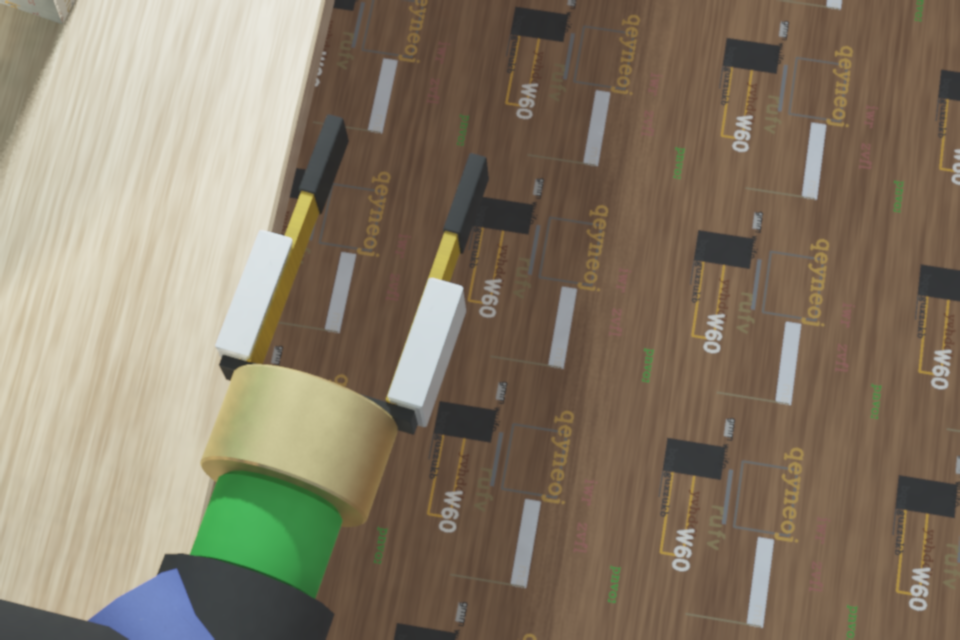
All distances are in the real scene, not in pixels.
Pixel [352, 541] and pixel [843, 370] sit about 0.49 m from each other.
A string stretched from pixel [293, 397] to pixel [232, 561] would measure 0.07 m.
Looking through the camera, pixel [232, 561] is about 0.88 m away.
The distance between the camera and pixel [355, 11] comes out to 2.17 m.
